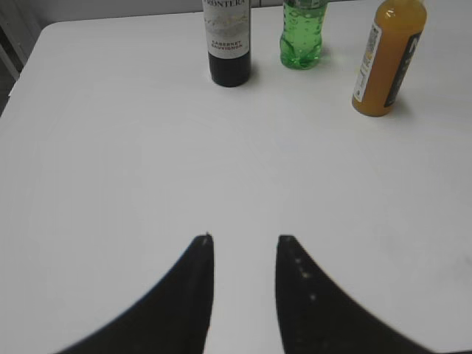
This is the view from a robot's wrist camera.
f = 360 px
Prompt: State the gripper-frame displacement from the fingertips to the wine bottle located at [227, 40]. Roughly is fine.
Response: 0.02 m to the left / 0.06 m up / 0.42 m forward.

